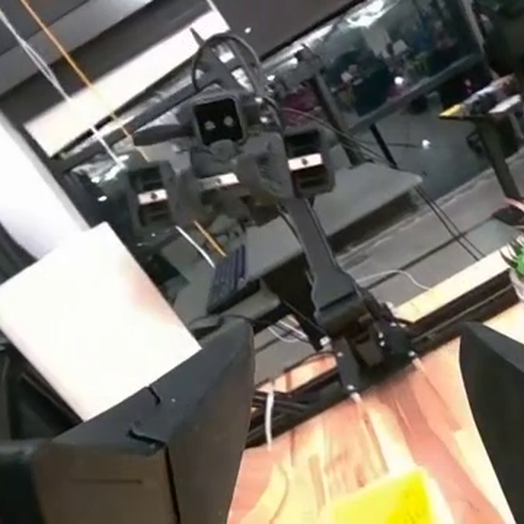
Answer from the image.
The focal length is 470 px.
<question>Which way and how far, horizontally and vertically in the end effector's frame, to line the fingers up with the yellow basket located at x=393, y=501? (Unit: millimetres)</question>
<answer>62 millimetres to the right, 321 millimetres down.</answer>
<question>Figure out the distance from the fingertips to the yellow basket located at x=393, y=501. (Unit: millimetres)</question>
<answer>410 millimetres.</answer>
